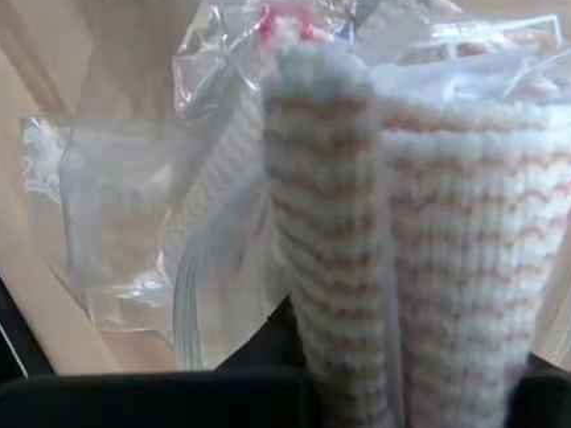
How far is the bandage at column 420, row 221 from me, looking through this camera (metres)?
That's 0.055m.

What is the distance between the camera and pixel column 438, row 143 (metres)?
It's roughly 0.052m from the lens.

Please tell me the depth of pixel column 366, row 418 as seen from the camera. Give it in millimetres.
Depth: 62mm.

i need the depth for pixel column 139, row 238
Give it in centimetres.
I'd say 16.0cm.

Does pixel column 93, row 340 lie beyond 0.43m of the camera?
No

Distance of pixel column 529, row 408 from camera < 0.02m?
No

